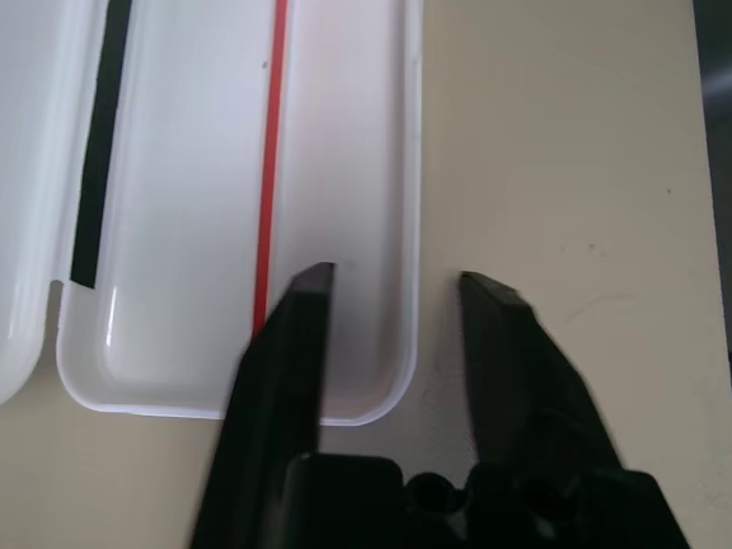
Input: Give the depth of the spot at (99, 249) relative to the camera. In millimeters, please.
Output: 135 millimeters.
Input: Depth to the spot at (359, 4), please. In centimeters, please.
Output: 14.2 centimeters.
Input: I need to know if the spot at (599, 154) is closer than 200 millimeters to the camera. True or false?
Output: True.
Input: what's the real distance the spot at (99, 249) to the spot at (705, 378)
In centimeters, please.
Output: 15.4 centimeters.
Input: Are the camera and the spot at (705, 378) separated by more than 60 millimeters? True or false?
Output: True.
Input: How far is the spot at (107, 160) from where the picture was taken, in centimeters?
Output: 13.9 centimeters.
